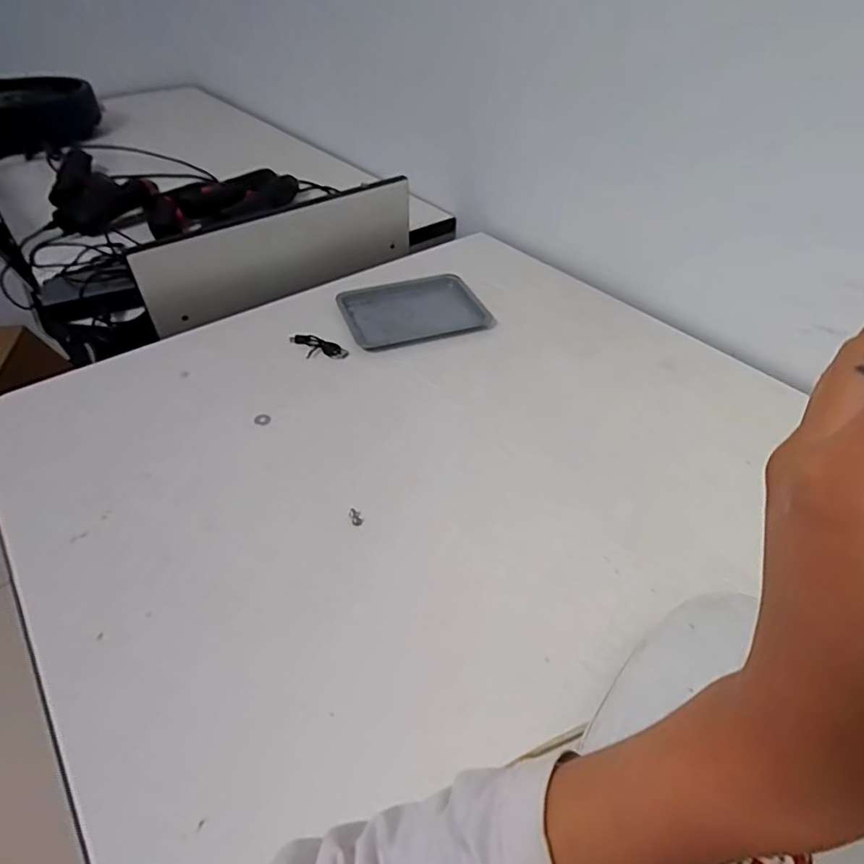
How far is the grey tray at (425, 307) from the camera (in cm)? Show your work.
Endpoints: (347, 328), (483, 304)
Physical span ≈ 17.3 cm
Apparent span = sqrt((483 - 347)^2 + (328 - 304)^2) = 138 px
Focal length ≈ 550 px
Depth = focal length * physical span / apparent span = 550 * 17.3 / 138 = 68.9 cm
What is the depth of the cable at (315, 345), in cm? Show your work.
Endpoints: (289, 339), (348, 353)
Physical span ≈ 6.9 cm
Apparent span = sqrt((348 - 289)^2 + (353 - 339)^2) = 61 px
Depth = focal length * physical span / apparent span = 550 * 6.9 / 61 = 62.2 cm
